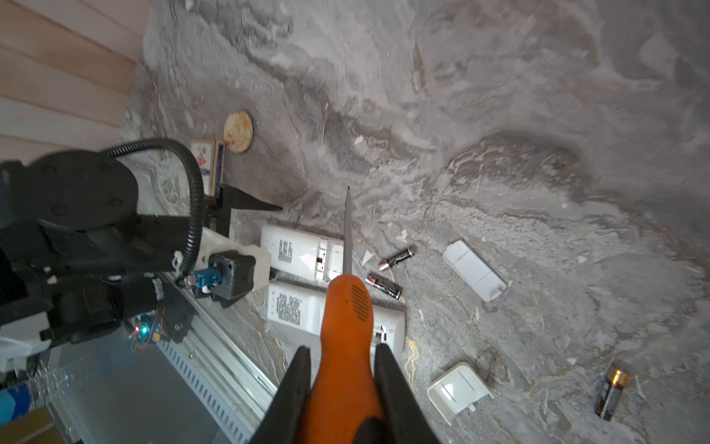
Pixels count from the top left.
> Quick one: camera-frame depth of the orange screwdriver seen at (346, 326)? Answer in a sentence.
The depth of the orange screwdriver seen at (346, 326) is 8.4 centimetres.
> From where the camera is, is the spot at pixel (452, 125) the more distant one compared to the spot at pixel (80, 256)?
Yes
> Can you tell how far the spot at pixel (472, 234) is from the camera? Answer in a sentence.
By my estimate, the spot at pixel (472, 234) is 25.2 centimetres from the camera.
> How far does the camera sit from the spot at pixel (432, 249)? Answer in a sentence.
Looking through the camera, the spot at pixel (432, 249) is about 26.8 centimetres away.
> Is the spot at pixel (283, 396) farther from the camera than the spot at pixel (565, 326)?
No
